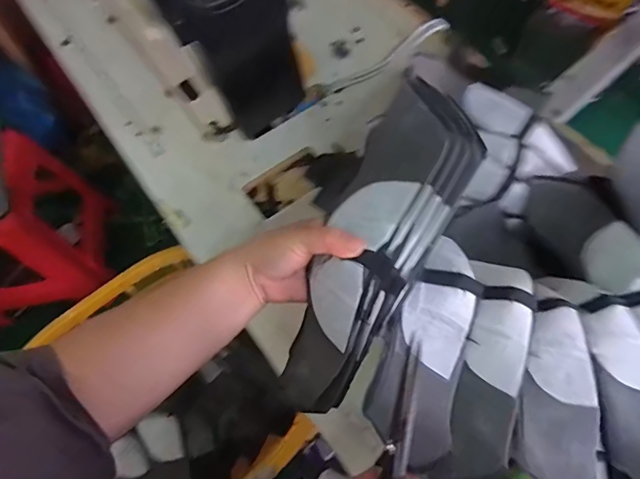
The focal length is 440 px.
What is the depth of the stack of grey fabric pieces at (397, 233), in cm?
37.8
